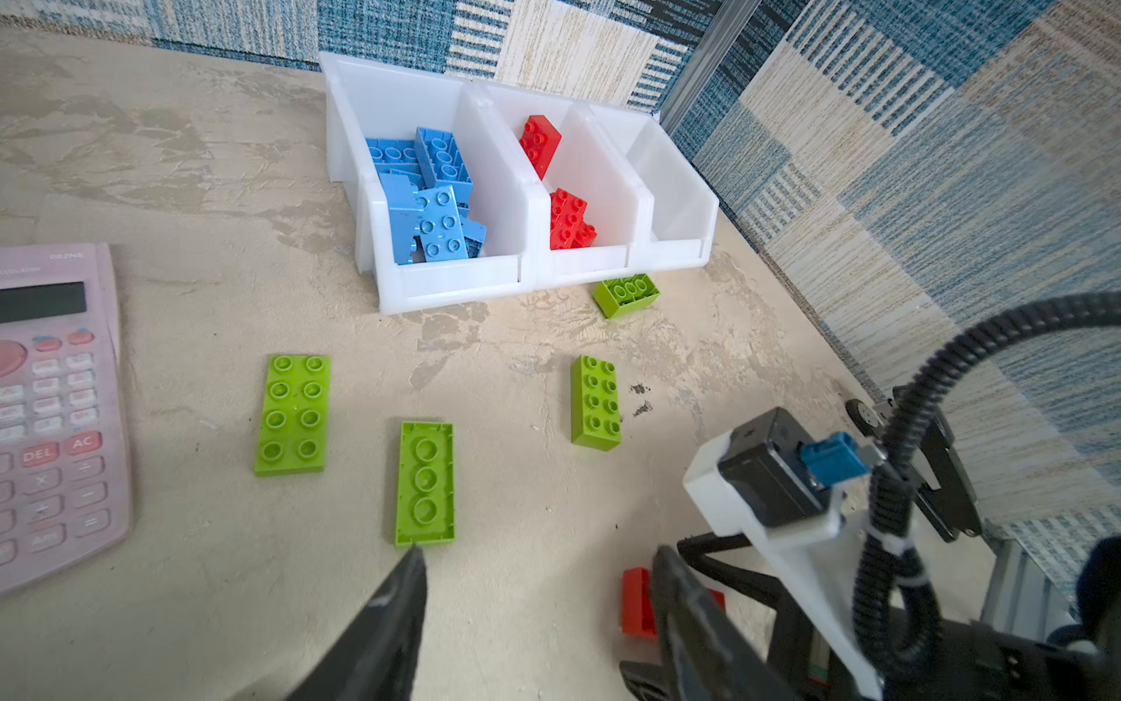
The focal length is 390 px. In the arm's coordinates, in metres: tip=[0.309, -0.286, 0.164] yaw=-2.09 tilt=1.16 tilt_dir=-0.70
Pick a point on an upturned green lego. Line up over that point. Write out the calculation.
Upturned green lego: pixel (425, 482)
Going straight down, the gripper lands at: (422, 618)
Error right in the image ≈ -0.011 m
Error up in the image ≈ 0.061 m
Image right, in the arm's axes = (cos(yaw), sin(yaw)) = (cos(-2.09), sin(-2.09)) = (-0.496, -0.868)
Image up, in the arm's axes = (-sin(yaw), cos(yaw)) = (0.868, -0.496)
Move = error right × image right + error up × image up = -0.011 × (-0.496, -0.868) + 0.061 × (0.868, -0.496) = (0.058, -0.021) m
Target = tip + move = (0.309, -0.286) + (0.058, -0.021) = (0.367, -0.307) m
Length of the move = √(0.058² + (-0.021)²) = 0.062 m
Lined up before moving (within 0.02 m)? 0.062 ≥ 0.02, so no
